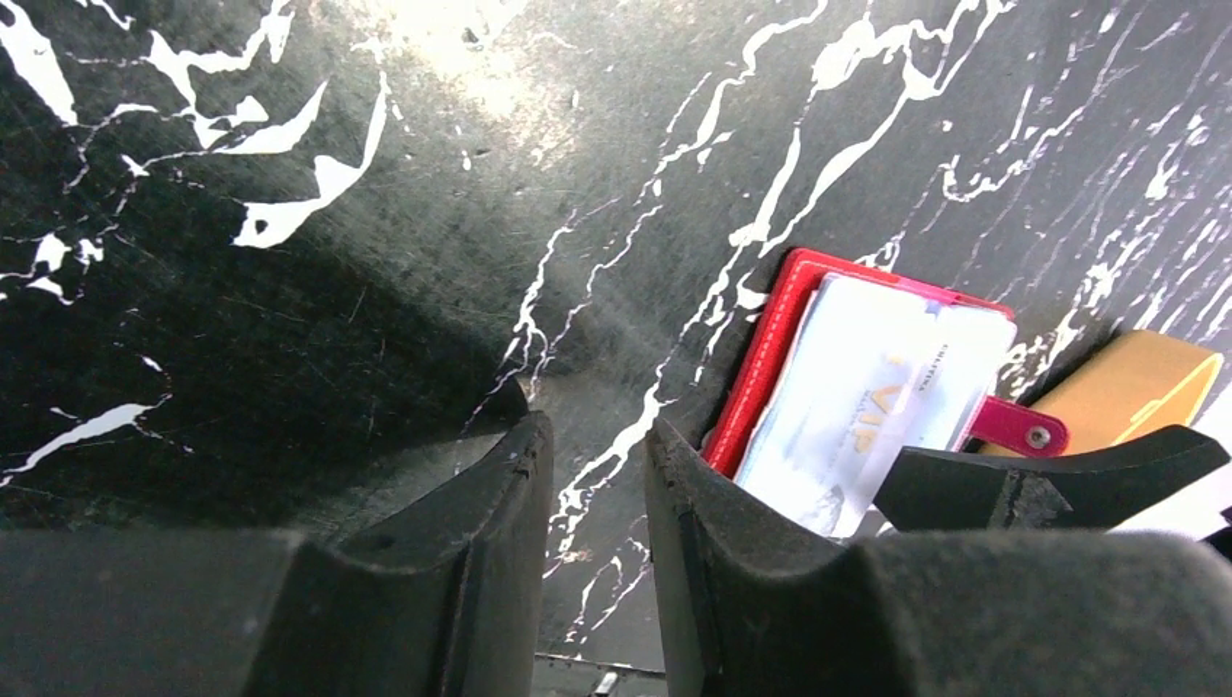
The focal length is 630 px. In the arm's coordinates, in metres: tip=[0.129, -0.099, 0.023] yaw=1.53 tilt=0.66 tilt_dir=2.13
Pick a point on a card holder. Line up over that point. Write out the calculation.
Card holder: at (754, 363)
Spot straight below the gripper: (571, 406)
Error right in the picture ≈ 0.059 m
Error up in the picture ≈ -0.004 m
Picture right, in the arm's axes = (cos(yaw), sin(yaw)) = (cos(1.53), sin(1.53)) = (0.041, 0.999)
Picture up, in the arm's axes = (-sin(yaw), cos(yaw)) = (-0.999, 0.041)
Move = error right · picture right + error up · picture up = 0.059 · (0.041, 0.999) + (-0.004) · (-0.999, 0.041) = (0.006, 0.059) m
Target = tip + move = (0.129, -0.099) + (0.006, 0.059) = (0.135, -0.040) m
Length of the move = √(0.006² + 0.059²) = 0.059 m
Lined up already (within 0.02 m)? 0.059 ≥ 0.02, so no
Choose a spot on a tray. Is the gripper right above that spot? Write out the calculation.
Tray: at (1135, 392)
Spot straight below the gripper: (571, 406)
Error right in the picture ≈ 0.317 m
Error up in the picture ≈ -0.088 m (measured parallel to the ground, though from here the point appears above the landing spot)
Picture right, in the arm's axes = (cos(yaw), sin(yaw)) = (cos(1.53), sin(1.53)) = (0.041, 0.999)
Picture up, in the arm's axes = (-sin(yaw), cos(yaw)) = (-0.999, 0.041)
Move = error right · picture right + error up · picture up = 0.317 · (0.041, 0.999) + (-0.088) · (-0.999, 0.041) = (0.101, 0.313) m
Target = tip + move = (0.129, -0.099) + (0.101, 0.313) = (0.230, 0.214) m
Length of the move = √(0.101² + 0.313²) = 0.329 m
Lined up (within 0.02 m)? 0.329 ≥ 0.02, so no
